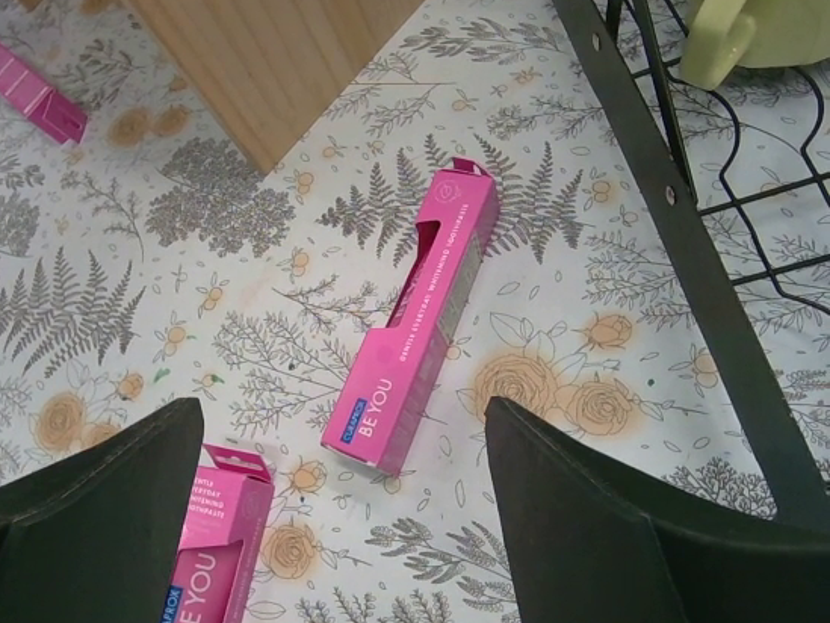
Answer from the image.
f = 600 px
<question>Which direction and how far sideways to align the fingertips with the pink toothpaste carton at (230, 501), in centimeters?</question>
<answer>5.6 left</answer>
<question>I need to know whether the yellow-green mug at (758, 17) is less than 13 centimeters from the hand's fingertips. Answer yes or no.</question>
<answer>No</answer>
<question>With 3 centimeters more along my pointing direction, would I still be short of the pink toothpaste carton at (230, 501)? Answer yes or no.</question>
<answer>Yes</answer>
